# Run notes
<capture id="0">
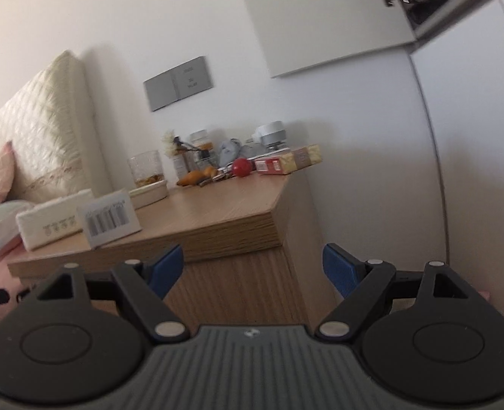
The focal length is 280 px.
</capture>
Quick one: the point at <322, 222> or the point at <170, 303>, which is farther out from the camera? The point at <322, 222>
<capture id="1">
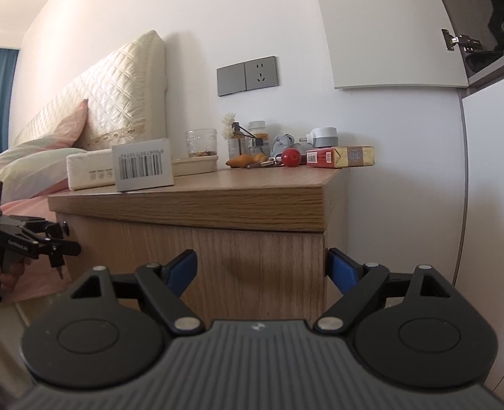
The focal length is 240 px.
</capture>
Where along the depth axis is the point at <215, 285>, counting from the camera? Around 17.1 centimeters
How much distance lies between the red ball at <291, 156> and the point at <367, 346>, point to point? Around 33.3 centimeters
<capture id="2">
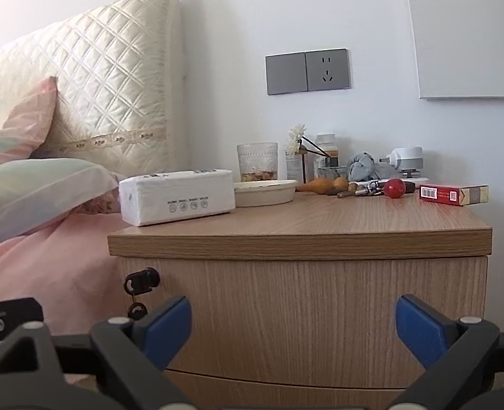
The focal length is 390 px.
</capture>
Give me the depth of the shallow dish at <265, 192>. Around 57.7 centimeters
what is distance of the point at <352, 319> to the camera Around 35.6 centimeters
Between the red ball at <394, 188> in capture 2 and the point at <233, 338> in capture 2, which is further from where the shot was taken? The red ball at <394, 188> in capture 2
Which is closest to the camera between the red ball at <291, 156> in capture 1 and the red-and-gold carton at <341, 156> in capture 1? The red-and-gold carton
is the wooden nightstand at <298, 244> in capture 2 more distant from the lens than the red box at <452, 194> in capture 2 No
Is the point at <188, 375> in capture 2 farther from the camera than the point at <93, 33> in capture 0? No
